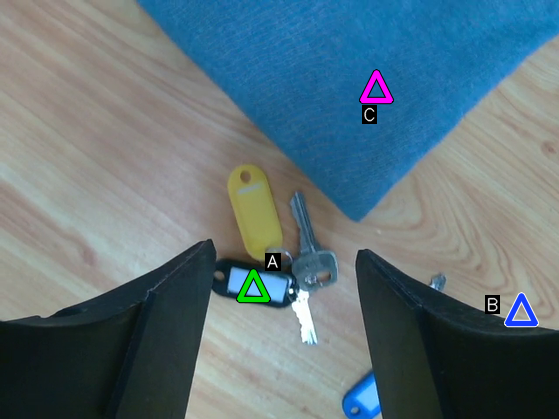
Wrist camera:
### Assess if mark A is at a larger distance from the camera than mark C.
Yes.

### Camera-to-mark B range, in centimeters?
19.6

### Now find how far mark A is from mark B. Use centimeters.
15.6

